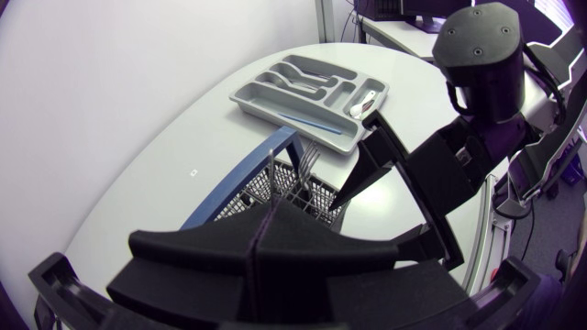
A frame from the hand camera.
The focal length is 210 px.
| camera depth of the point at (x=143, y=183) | 470 millimetres |
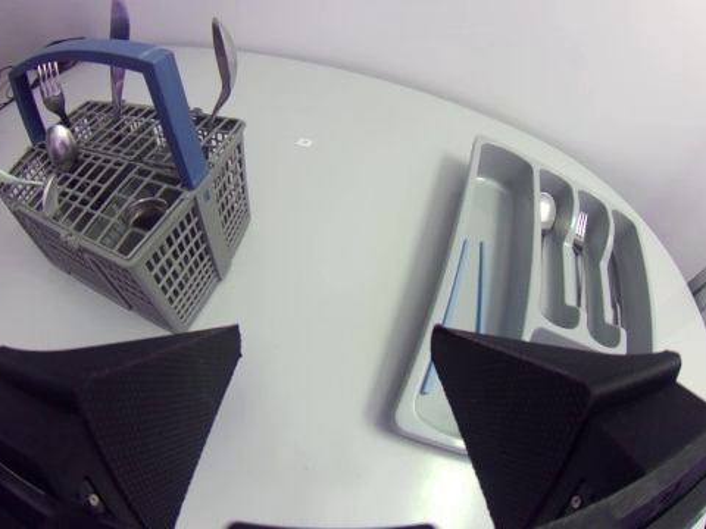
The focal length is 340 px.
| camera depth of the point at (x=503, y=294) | 317 millimetres |
